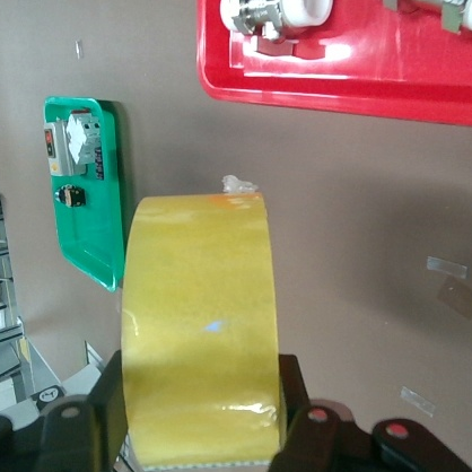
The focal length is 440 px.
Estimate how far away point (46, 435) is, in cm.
10.7
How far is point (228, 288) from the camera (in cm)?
13.2
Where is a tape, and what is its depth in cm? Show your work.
Pixel: (202, 306)
Endpoints: (121, 335), (276, 327)
Span in the image = √((276 - 121)² + (335 - 327)²) = 155 px
Physical span ≈ 4.7 cm
Depth = focal length × physical span / span in the image = 440 × 4.7 / 155 = 13.3 cm
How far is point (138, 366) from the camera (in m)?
0.129
